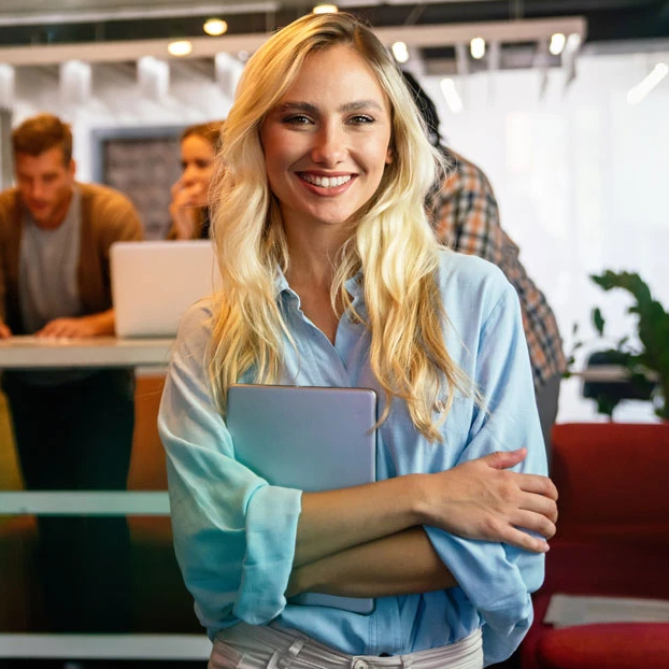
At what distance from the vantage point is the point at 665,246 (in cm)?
652

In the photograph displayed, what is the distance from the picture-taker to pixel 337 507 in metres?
1.29

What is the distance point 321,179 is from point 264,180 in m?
0.14

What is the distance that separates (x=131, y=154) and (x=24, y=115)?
890mm

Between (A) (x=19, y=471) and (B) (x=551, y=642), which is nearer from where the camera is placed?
(B) (x=551, y=642)

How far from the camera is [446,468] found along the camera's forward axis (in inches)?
53.8

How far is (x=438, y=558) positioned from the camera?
51.0 inches

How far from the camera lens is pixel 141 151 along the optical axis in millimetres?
7835

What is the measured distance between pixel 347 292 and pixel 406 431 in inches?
9.5

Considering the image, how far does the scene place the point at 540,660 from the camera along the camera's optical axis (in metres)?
2.15

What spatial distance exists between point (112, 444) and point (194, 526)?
1.69 metres

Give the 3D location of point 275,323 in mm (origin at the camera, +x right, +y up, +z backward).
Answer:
(-86, 17, -1460)

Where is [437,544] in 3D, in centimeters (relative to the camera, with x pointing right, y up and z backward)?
(13, -27, -129)

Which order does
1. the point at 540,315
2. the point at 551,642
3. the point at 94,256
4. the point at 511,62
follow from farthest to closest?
the point at 511,62, the point at 94,256, the point at 540,315, the point at 551,642

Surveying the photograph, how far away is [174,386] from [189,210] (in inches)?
114

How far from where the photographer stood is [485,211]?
247cm

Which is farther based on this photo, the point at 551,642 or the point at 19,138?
the point at 19,138

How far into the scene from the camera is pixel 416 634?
1.35 m

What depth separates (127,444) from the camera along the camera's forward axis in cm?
296

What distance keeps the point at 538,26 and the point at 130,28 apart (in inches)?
120

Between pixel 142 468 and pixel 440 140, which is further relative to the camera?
pixel 142 468

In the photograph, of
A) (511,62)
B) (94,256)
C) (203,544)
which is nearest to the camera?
(203,544)

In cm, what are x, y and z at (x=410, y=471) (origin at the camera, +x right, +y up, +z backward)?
(10, -19, -136)
